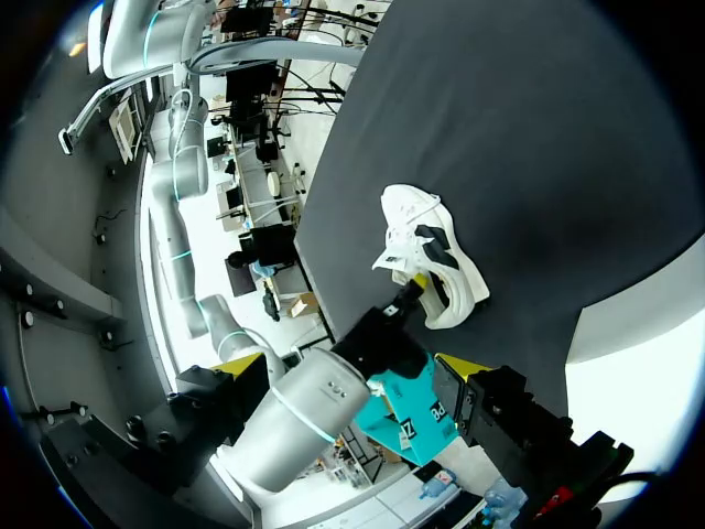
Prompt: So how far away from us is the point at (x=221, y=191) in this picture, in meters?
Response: 3.427 meters

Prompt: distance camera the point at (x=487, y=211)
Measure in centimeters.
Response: 31.6 centimeters

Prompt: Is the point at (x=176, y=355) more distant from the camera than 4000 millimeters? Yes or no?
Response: No

